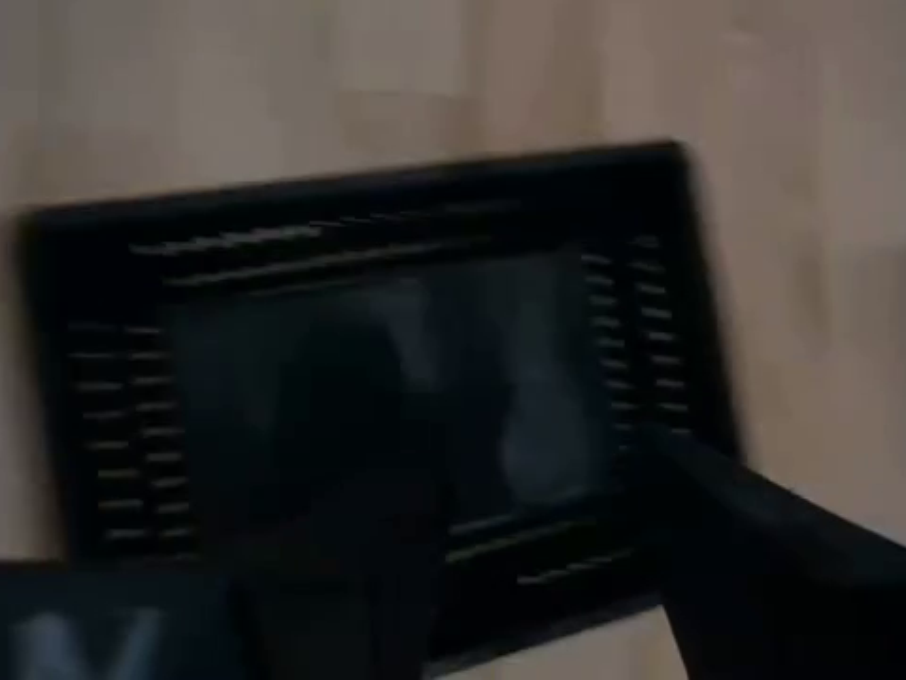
The remaining forward travel before the fingers are even with the top basket at (369,359) is 9.2 centimetres.
In the photo, the top basket at (369,359) is found to the left of the gripper.
